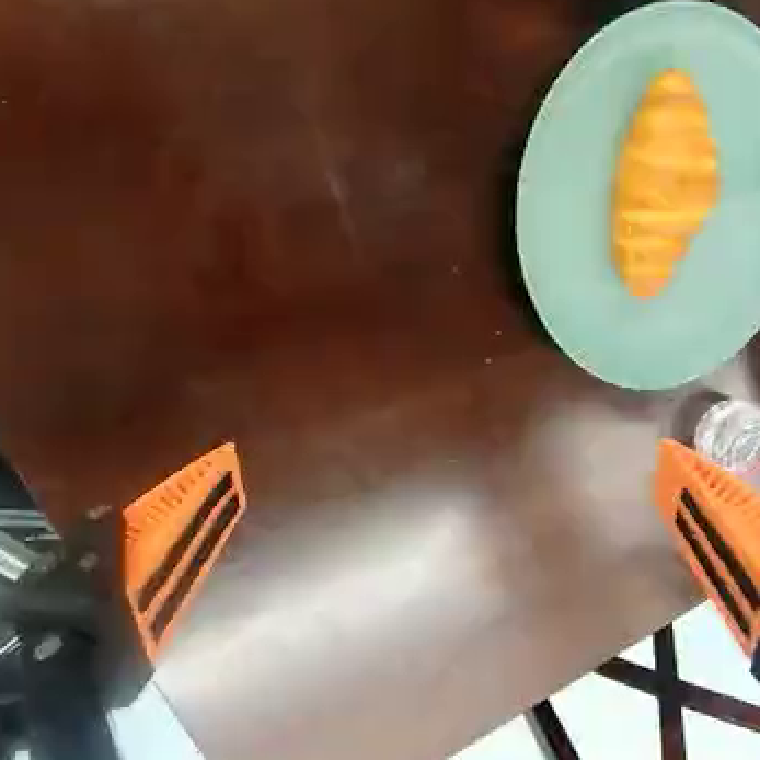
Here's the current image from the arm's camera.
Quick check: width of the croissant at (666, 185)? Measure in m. about 0.066 m
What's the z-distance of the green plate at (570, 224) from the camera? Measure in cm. about 35.5 cm
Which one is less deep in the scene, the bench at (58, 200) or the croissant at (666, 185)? the bench
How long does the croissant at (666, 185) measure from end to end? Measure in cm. about 14.2 cm
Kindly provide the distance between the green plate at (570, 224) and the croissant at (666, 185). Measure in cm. about 6.3 cm
